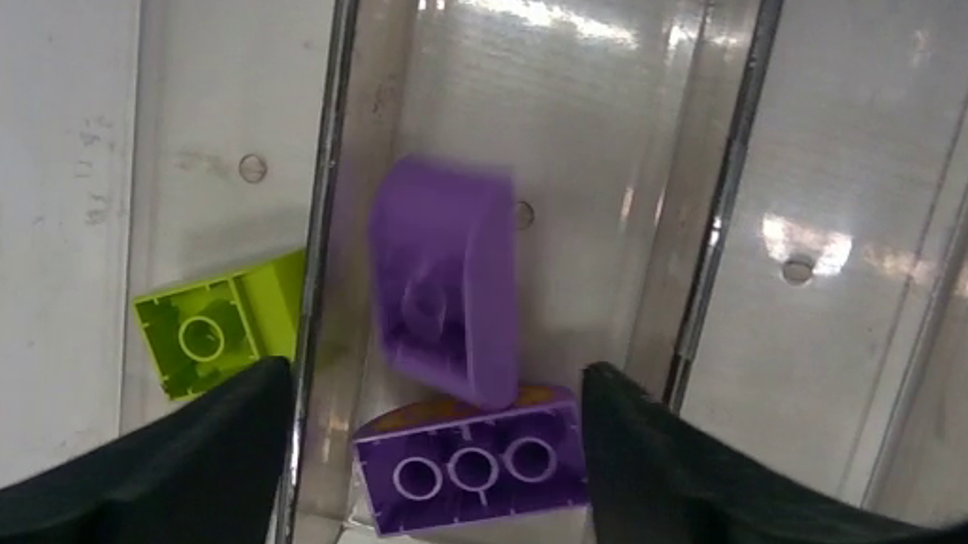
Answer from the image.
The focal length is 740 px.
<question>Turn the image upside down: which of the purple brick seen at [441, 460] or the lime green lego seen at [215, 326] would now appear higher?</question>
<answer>the purple brick</answer>
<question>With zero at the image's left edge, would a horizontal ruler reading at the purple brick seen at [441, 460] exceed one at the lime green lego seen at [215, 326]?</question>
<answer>yes</answer>
